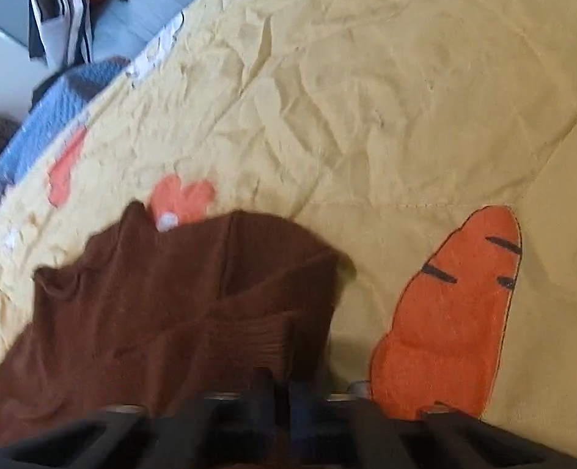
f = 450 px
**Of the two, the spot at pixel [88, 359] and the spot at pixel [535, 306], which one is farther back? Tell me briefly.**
That's the spot at pixel [88, 359].

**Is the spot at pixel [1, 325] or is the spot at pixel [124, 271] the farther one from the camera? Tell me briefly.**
The spot at pixel [1, 325], it's more distant.

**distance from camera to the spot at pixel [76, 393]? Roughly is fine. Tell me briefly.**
About 254 mm.

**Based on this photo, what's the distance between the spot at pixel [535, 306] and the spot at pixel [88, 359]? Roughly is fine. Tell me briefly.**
The distance is about 267 mm.

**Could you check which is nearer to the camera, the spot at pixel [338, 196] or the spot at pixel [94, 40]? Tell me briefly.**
The spot at pixel [338, 196] is closer to the camera.

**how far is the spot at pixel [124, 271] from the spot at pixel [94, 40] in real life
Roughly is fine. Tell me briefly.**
It comes to 1761 mm.

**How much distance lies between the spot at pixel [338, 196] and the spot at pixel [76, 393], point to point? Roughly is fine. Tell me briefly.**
202 mm

